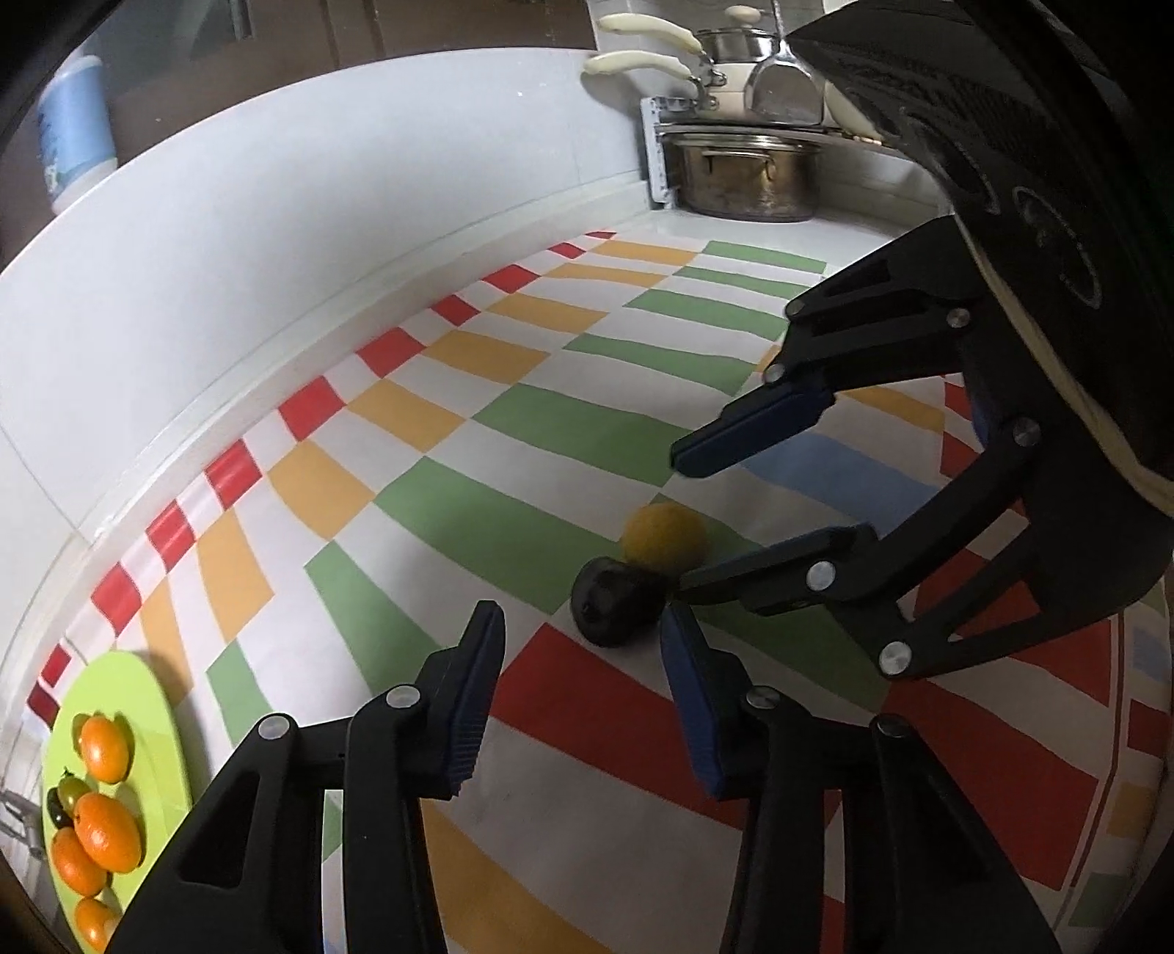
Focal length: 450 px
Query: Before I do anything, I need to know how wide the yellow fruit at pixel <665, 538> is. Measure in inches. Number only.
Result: 1.2
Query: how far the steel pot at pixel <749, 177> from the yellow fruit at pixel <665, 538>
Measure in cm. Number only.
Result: 50.4
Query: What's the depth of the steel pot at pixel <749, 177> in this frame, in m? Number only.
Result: 0.406
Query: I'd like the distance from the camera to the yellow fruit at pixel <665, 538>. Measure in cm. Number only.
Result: 13.9
